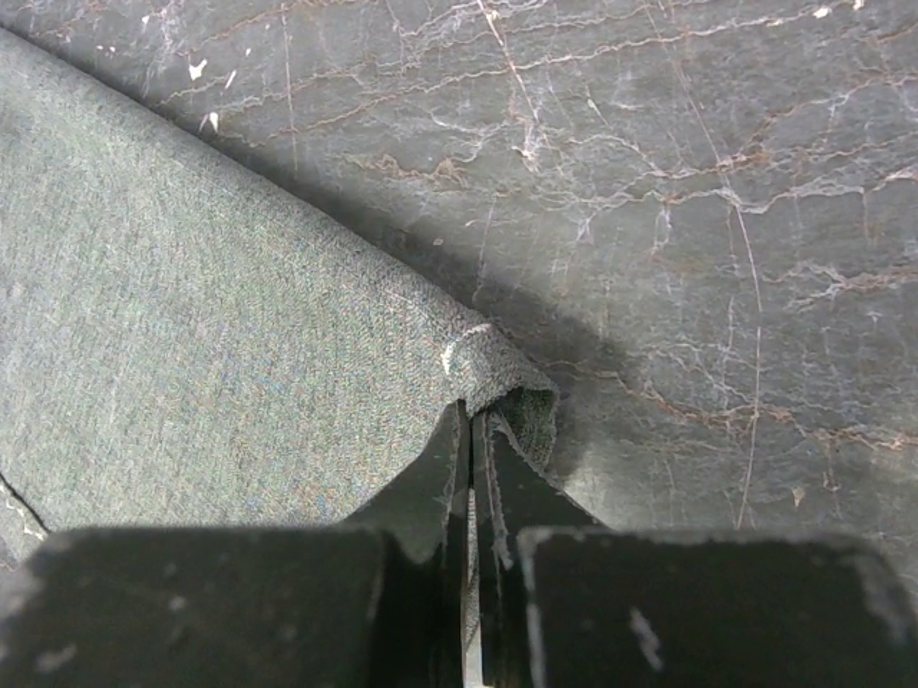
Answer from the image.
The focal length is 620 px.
Right now, the cloth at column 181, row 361 is 16.6 centimetres from the gripper tips.
